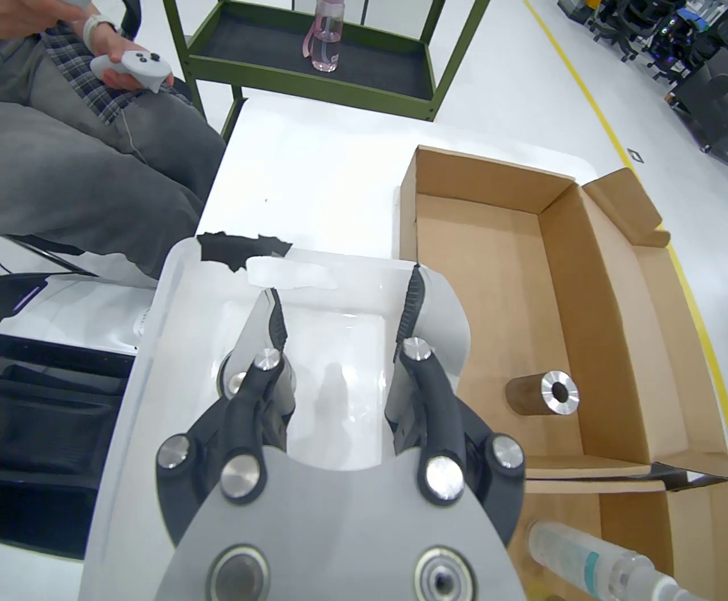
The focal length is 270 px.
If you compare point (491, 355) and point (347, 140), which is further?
point (347, 140)

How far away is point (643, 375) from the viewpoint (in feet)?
0.79

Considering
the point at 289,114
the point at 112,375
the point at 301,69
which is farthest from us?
the point at 301,69

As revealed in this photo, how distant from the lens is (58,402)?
469 mm

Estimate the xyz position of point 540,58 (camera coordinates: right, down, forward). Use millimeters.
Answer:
(1463, -1836, 1952)

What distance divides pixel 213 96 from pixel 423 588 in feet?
5.35

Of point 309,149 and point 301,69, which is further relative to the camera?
point 301,69

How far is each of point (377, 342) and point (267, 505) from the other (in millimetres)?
235

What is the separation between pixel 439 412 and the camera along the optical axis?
71 millimetres

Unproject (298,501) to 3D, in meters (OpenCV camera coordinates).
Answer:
(-0.011, 0.043, 0.054)

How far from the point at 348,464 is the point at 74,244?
0.50m

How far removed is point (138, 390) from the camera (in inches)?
6.23

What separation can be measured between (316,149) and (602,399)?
44.9cm

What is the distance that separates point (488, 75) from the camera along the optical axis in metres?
1.68

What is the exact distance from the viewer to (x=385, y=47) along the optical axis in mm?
840

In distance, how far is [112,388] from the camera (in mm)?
571

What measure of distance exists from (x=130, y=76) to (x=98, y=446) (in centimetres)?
63.9

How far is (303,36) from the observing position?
803mm

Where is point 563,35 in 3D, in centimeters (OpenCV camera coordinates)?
(201.2, -246.6, 230.8)

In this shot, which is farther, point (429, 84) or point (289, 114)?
point (429, 84)

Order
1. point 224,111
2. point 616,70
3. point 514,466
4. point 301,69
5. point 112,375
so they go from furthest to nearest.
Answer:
point 616,70
point 224,111
point 301,69
point 112,375
point 514,466

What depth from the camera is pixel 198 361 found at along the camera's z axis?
255mm

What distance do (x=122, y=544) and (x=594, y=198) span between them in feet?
2.00
